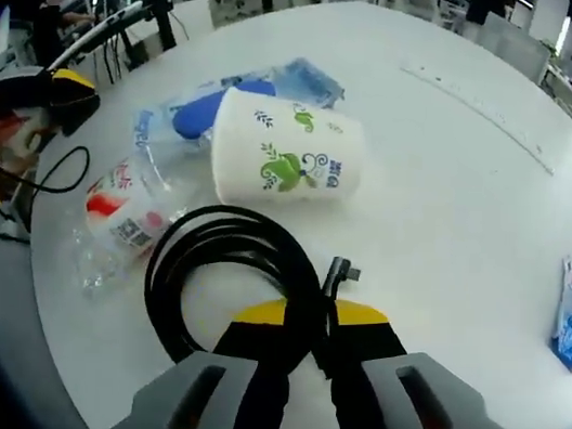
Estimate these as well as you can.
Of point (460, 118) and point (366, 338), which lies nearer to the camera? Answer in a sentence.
The nearer one is point (366, 338).

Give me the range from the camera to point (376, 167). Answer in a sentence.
It's 0.168 m away.

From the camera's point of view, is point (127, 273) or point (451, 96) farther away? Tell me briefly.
Farther: point (451, 96)

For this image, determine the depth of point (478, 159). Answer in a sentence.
It's roughly 0.165 m from the lens.

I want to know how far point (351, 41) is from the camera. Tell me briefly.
Looks like 0.309 m.

